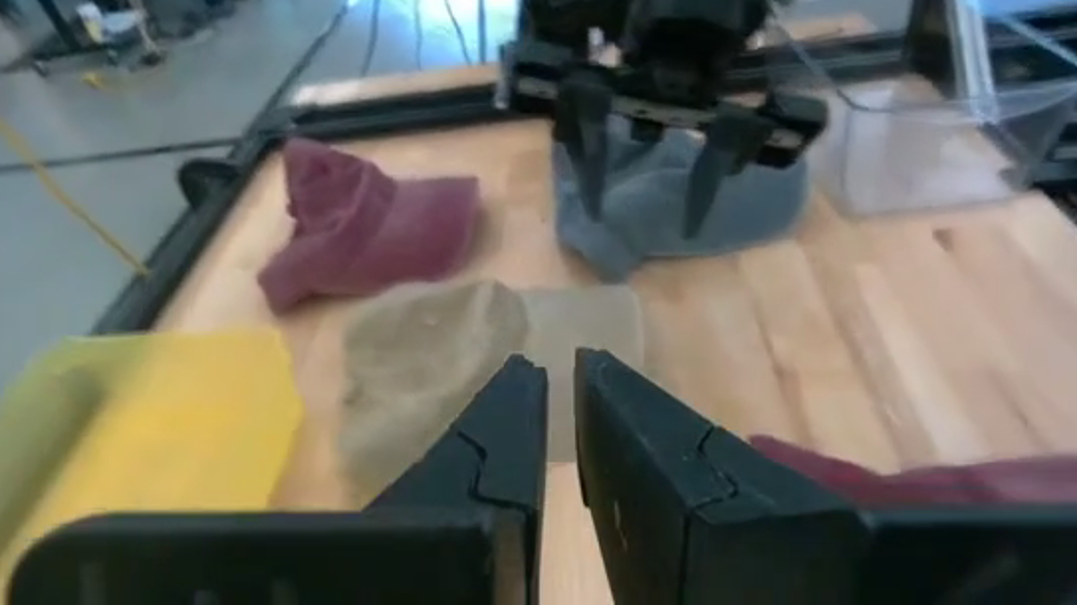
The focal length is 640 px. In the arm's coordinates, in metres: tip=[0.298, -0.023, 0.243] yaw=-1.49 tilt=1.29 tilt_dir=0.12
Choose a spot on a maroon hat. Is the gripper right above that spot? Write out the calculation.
Maroon hat: pixel (1040, 479)
Spot straight below the gripper: below the picture
Offset right in the picture ~ 0.212 m
Offset up in the picture ~ 0.095 m
Picture right, in the arm's axes = (cos(yaw), sin(yaw)) = (cos(-1.49), sin(-1.49)) = (0.081, -0.997)
Picture up, in the arm's axes = (-sin(yaw), cos(yaw)) = (0.997, 0.081)
Move = offset right * picture right + offset up * picture up = 0.212 * (0.081, -0.997) + 0.095 * (0.997, 0.081) = (0.112, -0.204) m
New position = tip + move = (0.298, -0.023) + (0.112, -0.204) = (0.410, -0.227) m
Length of the move = sqrt(0.112**2 + (-0.204)**2) = 0.233 m
Lined up (within 0.02 m)? 0.233 >= 0.02, so no
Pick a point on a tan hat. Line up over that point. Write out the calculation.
Tan hat: pixel (433, 338)
Spot straight below the gripper: below the picture
Offset right in the picture ~ -0.083 m
Offset up in the picture ~ 0.239 m
Picture right, in the arm's axes = (cos(yaw), sin(yaw)) = (cos(-1.49), sin(-1.49)) = (0.081, -0.997)
Picture up, in the arm's axes = (-sin(yaw), cos(yaw)) = (0.997, 0.081)
Move = offset right * picture right + offset up * picture up = -0.083 * (0.081, -0.997) + 0.239 * (0.997, 0.081) = (0.232, 0.102) m
New position = tip + move = (0.298, -0.023) + (0.232, 0.102) = (0.530, 0.079) m
Length of the move = sqrt(0.232**2 + 0.102**2) = 0.253 m
Lined up before the move (within 0.02 m)? 0.253 >= 0.02, so no
